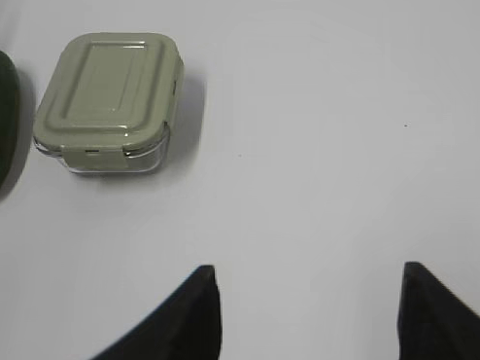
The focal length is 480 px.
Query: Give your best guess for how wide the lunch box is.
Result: approximately 10.1 cm
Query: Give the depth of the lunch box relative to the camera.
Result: approximately 38.5 cm
